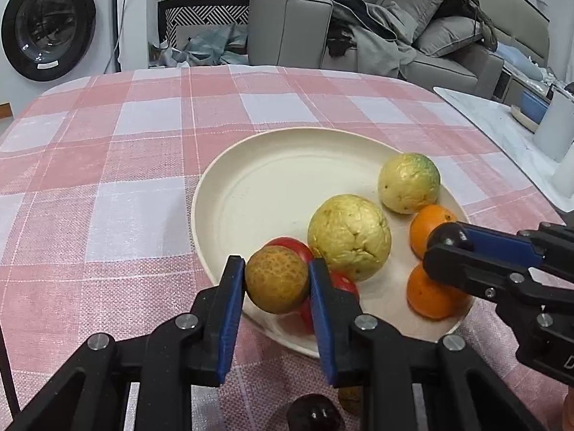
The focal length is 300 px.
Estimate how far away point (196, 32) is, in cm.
149.6
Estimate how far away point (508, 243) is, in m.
0.119
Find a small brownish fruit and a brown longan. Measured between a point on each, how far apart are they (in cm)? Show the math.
Small brownish fruit: at (350, 400), depth ≈ 10.2 cm
Brown longan: at (276, 279), depth ≈ 10.6 cm
Difference across the image ≈ 6.8 cm
Depth difference = 10.6 − 10.2 = 0.4 cm
Straight-line distance = √(difference across the image² + depth difference²) = √(6.8² + 0.4²) = 6.8 cm
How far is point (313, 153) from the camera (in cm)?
25.4
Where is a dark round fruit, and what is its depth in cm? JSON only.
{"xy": [314, 418], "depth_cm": 9.3}
